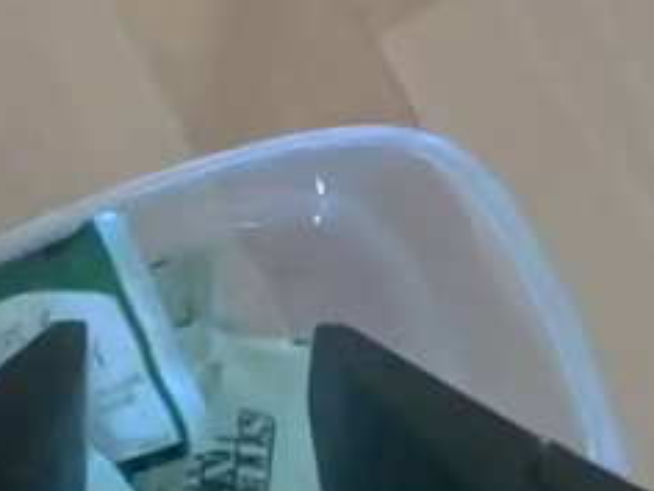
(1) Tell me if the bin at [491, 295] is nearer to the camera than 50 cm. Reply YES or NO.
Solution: YES
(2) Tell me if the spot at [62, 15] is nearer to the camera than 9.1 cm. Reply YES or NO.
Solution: NO
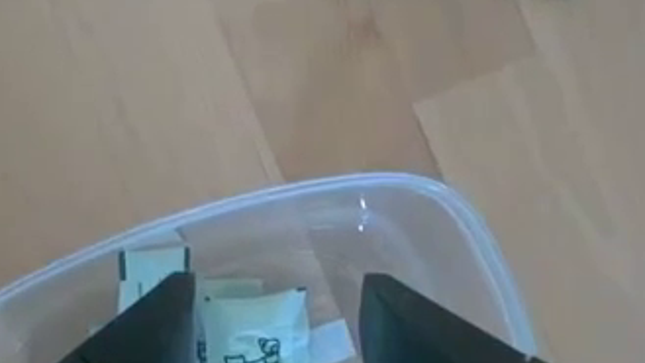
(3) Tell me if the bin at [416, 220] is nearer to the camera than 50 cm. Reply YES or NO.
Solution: YES
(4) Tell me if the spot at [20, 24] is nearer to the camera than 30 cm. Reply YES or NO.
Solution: YES
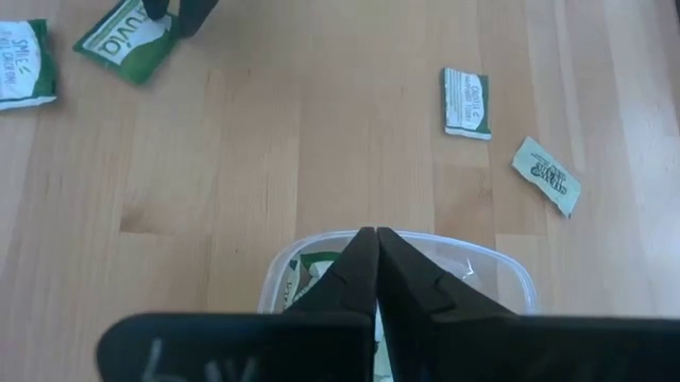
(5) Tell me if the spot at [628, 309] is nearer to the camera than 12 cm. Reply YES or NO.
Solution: NO
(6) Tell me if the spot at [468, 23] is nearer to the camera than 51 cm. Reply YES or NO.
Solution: YES
